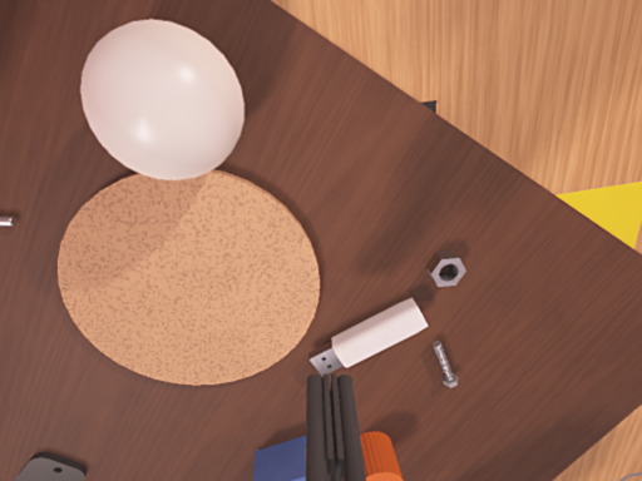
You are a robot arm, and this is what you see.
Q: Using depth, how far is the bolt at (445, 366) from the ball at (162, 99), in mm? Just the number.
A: 160
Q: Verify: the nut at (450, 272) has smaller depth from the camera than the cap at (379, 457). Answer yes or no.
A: yes
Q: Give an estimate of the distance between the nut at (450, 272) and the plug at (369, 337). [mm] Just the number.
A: 44
